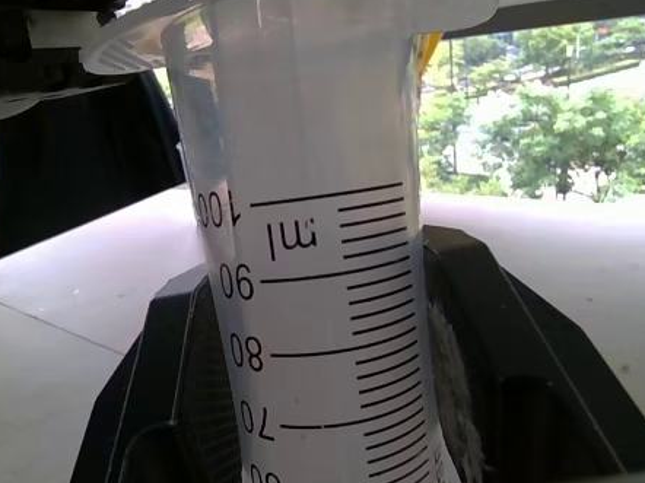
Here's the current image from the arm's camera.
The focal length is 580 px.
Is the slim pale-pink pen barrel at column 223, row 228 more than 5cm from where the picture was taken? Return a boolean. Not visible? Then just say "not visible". not visible
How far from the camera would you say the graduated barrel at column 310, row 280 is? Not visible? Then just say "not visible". Close to 7.9cm.
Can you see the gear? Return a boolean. False
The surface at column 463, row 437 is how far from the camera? 7.6cm, roughly.
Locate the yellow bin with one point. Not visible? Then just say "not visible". not visible
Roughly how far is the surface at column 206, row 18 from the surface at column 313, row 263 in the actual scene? I get 3.5cm.
